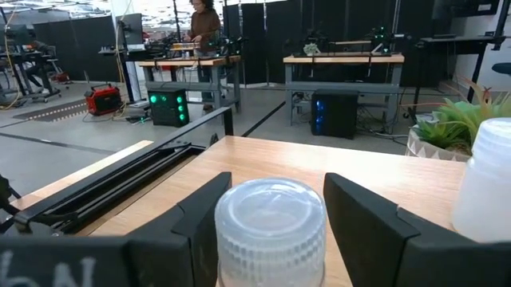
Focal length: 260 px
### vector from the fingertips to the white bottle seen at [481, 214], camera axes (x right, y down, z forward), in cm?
(10.3, 1.7, 1.9)

